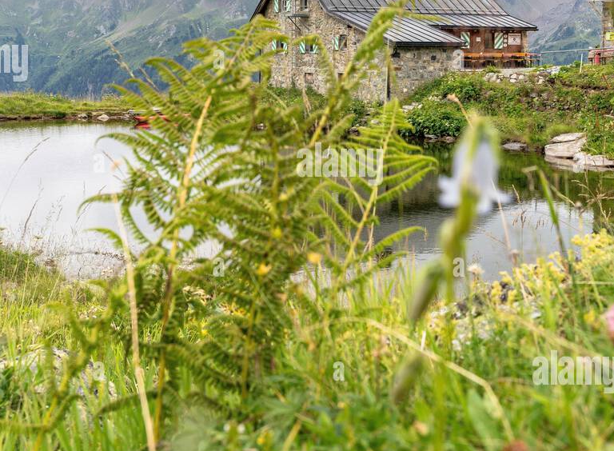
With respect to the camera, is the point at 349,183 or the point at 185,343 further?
the point at 349,183

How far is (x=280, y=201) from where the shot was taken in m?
1.92

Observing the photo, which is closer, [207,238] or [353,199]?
[207,238]

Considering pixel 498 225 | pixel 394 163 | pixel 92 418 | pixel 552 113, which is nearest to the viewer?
pixel 394 163

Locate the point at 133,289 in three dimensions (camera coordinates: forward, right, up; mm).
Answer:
(1783, -452, -168)

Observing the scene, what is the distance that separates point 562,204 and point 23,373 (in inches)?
227

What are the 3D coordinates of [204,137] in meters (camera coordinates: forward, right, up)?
(1.99, -0.30, 0.26)

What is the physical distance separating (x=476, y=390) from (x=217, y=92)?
115 cm

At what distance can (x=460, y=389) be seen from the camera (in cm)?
155

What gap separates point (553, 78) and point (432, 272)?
25.0 m

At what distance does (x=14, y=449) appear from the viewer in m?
2.50

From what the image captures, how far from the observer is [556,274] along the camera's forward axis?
2.15 m

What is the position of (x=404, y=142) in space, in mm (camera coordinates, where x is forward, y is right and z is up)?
(2439, 359, 306)

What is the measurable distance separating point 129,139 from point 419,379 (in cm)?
111

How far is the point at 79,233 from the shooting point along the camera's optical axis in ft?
37.5

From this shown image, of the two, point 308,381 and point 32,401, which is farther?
point 32,401

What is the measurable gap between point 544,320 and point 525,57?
111 ft

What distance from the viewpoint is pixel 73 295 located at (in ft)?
20.3

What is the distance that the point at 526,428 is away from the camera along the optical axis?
1.35m

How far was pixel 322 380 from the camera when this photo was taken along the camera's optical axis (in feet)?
5.90

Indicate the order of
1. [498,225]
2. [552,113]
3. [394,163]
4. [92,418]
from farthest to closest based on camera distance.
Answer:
1. [552,113]
2. [498,225]
3. [92,418]
4. [394,163]

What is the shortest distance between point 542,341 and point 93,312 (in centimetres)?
408

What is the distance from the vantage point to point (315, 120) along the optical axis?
7.06 feet
